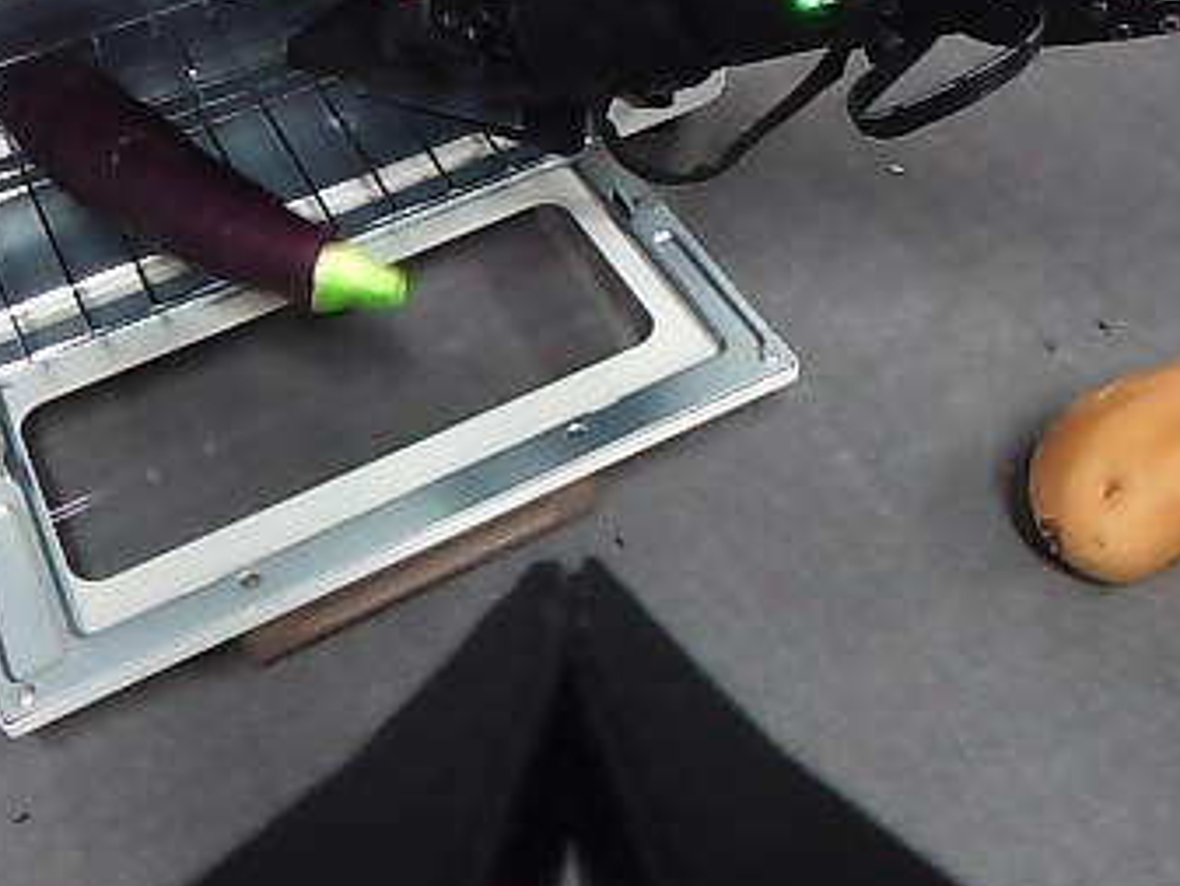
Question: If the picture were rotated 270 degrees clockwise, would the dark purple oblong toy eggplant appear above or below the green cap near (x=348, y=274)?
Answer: Below.

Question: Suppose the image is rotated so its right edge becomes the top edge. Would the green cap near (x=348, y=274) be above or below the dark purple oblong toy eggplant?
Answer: Above.

